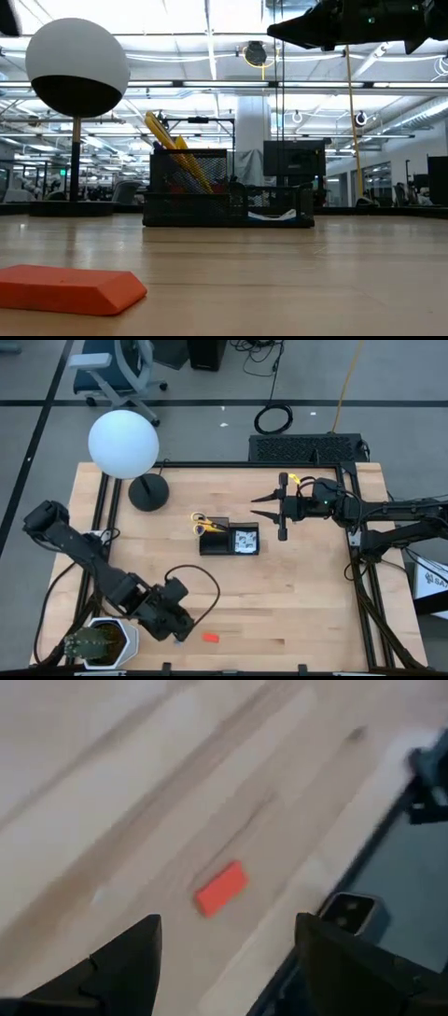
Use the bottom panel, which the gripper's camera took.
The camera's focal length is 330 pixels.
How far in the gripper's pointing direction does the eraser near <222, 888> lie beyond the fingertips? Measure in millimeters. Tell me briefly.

Still 137 millimetres.

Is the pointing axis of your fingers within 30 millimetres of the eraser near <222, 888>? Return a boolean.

false

